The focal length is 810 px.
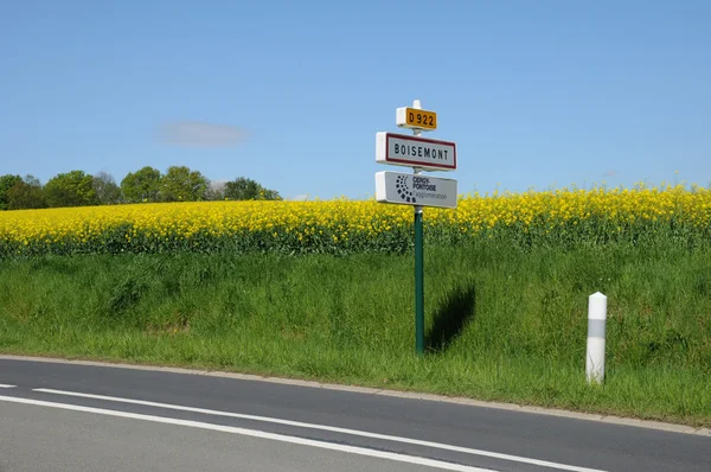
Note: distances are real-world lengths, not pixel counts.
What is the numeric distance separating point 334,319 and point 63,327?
6.02 m

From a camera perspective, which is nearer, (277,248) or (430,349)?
(430,349)

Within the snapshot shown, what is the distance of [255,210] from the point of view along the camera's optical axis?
21.0 metres

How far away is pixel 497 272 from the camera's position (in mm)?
14078

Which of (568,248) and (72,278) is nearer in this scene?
(568,248)

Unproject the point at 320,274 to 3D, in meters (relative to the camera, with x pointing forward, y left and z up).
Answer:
(16.50, 0.71, -0.78)

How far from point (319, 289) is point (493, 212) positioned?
4266 millimetres

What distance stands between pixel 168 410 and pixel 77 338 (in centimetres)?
725

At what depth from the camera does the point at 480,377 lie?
376 inches

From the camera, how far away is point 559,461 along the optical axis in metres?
6.16

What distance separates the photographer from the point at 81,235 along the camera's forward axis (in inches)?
973

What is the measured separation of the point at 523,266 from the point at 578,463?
8.15 meters

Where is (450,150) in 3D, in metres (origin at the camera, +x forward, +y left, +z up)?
(11.54, -1.35, 1.22)

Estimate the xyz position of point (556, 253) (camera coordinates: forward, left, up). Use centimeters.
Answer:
(1460, -361, -31)

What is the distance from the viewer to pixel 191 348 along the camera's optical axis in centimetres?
1263

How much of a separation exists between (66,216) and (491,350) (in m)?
21.8

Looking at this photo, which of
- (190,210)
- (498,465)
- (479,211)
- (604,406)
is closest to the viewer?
(498,465)

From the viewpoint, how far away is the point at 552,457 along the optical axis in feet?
20.7

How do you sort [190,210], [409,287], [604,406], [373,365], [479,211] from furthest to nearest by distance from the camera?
[190,210] > [479,211] > [409,287] > [373,365] > [604,406]

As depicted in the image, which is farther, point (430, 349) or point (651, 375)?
point (430, 349)

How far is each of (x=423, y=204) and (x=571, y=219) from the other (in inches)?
238

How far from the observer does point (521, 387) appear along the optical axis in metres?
9.00

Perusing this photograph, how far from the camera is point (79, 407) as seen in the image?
8461 millimetres
